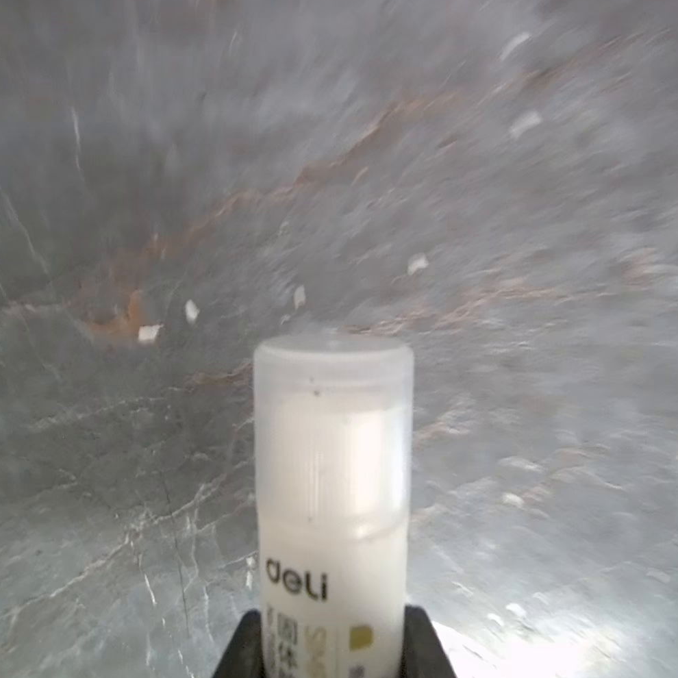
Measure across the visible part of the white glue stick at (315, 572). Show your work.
Real span ≈ 2.2 cm
Endpoints: (262, 572), (405, 572)
Apparent span = 405 - 262 = 143 px
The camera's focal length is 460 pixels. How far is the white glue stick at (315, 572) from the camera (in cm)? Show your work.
Depth = focal length · real span / apparent span = 460 · 2.2 / 143 = 7.1 cm
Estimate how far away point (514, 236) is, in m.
0.156
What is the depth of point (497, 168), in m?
0.156
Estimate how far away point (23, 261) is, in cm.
13.9
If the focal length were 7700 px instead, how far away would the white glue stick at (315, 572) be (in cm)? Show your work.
Depth = focal length · real span / apparent span = 7700 · 2.2 / 143 = 118.5 cm
